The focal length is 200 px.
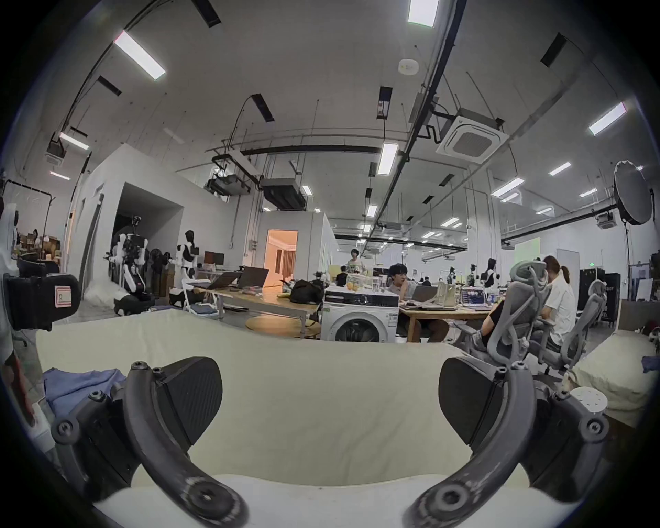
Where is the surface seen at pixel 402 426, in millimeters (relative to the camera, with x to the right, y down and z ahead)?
(188, 419, 370)

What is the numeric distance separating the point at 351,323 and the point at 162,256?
4560 millimetres

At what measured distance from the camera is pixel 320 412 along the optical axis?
0.435 m

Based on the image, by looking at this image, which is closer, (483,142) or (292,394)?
(292,394)

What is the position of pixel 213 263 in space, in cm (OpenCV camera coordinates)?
(-304.6, -1.6, 458.4)

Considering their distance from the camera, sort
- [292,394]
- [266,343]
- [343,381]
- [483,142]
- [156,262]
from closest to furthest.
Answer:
[292,394] < [343,381] < [266,343] < [483,142] < [156,262]

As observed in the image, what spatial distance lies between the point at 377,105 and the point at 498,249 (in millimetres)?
5701

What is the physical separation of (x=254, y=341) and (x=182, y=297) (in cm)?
311.7

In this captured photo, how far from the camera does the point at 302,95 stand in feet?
11.799

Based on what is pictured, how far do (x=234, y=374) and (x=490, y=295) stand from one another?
226.1cm

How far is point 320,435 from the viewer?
344 mm

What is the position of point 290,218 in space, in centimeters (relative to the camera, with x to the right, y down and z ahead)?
(-135.5, -158.5, 653.7)

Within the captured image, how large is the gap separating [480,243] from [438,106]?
451.4cm

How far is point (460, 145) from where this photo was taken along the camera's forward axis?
2405mm

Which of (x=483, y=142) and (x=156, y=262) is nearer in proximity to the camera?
(x=483, y=142)

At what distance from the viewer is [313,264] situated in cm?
648.5

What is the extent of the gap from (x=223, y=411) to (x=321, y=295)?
1132 mm

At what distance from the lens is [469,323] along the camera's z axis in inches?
52.27

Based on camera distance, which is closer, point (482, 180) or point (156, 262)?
point (156, 262)

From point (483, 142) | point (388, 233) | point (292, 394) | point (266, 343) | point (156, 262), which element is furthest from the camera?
point (388, 233)

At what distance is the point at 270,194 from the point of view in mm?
5542

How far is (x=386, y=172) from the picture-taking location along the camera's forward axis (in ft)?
13.450

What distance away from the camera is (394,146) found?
3101 millimetres
